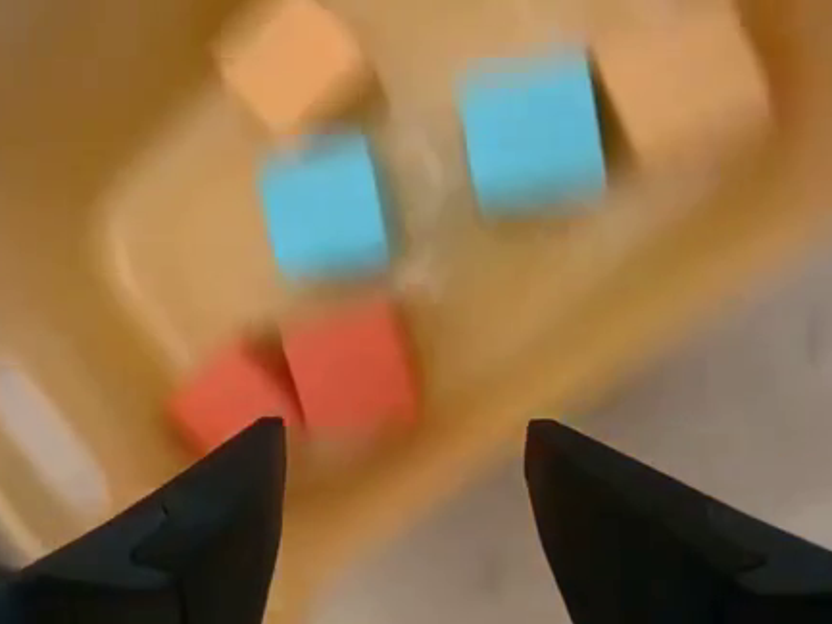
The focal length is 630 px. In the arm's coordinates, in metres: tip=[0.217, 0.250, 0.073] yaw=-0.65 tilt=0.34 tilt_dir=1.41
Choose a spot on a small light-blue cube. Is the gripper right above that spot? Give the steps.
Small light-blue cube: at (319, 187)
Going straight down, the gripper lands at: (422, 411)
Error right in the picture ~ -0.024 m
Error up in the picture ~ 0.057 m
Picture right, in the arm's axes = (cos(yaw), sin(yaw)) = (cos(-0.65), sin(-0.65)) = (0.796, -0.605)
Picture up, in the arm's axes = (-sin(yaw), cos(yaw)) = (0.605, 0.796)
Move = error right * picture right + error up * picture up = -0.024 * (0.796, -0.605) + 0.057 * (0.605, 0.796) = (0.015, 0.060) m
New position = tip + move = (0.217, 0.250) + (0.015, 0.060) = (0.232, 0.310) m
Length of the move = sqrt(0.015**2 + 0.060**2) = 0.062 m
Lined up (within 0.02 m)? 0.062 >= 0.02, so no
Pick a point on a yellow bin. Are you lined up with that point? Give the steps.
Yellow bin: at (43, 150)
Going straight down, the gripper lands at: (422, 411)
Error right in the picture ~ -0.100 m
Error up in the picture ~ 0.069 m
Picture right, in the arm's axes = (cos(yaw), sin(yaw)) = (cos(-0.65), sin(-0.65)) = (0.796, -0.605)
Picture up, in the arm's axes = (-sin(yaw), cos(yaw)) = (0.605, 0.796)
Move = error right * picture right + error up * picture up = -0.100 * (0.796, -0.605) + 0.069 * (0.605, 0.796) = (-0.038, 0.115) m
New position = tip + move = (0.217, 0.250) + (-0.038, 0.115) = (0.179, 0.365) m
Length of the move = sqrt((-0.038)**2 + 0.115**2) = 0.121 m
Lined up (within 0.02 m)? 0.121 >= 0.02, so no
